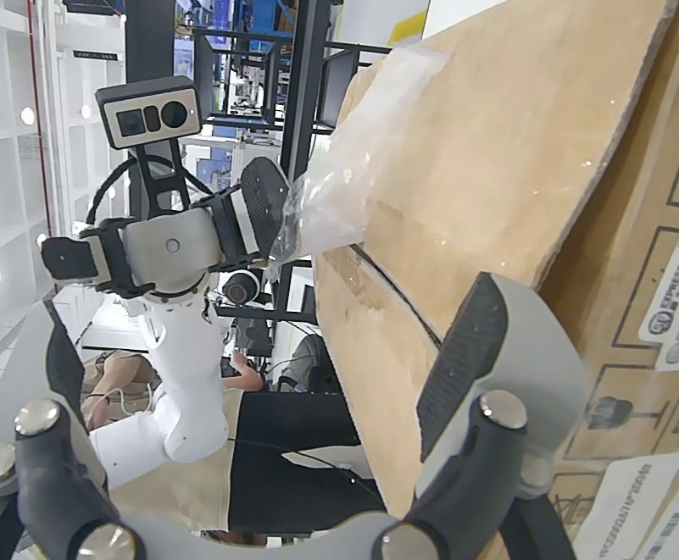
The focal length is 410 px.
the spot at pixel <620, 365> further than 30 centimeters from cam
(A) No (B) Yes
A
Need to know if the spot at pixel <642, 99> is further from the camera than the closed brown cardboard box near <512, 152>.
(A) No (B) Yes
A
